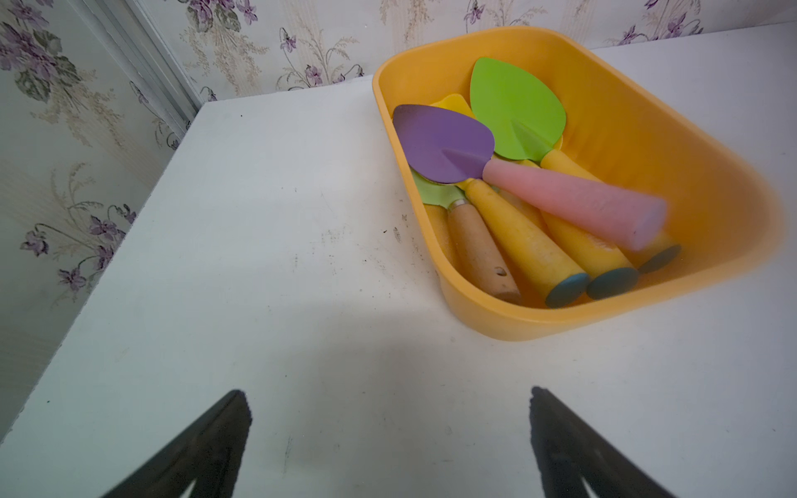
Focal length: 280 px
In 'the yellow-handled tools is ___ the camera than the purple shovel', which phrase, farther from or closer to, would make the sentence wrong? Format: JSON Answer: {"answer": "farther from"}
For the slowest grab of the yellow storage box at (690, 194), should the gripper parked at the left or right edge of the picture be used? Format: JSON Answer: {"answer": "left"}
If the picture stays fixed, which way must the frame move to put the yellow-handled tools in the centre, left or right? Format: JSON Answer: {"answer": "right"}
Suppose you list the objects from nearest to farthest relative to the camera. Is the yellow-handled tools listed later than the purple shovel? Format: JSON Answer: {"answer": "no"}
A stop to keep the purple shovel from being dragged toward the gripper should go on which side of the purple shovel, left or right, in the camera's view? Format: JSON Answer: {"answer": "left"}
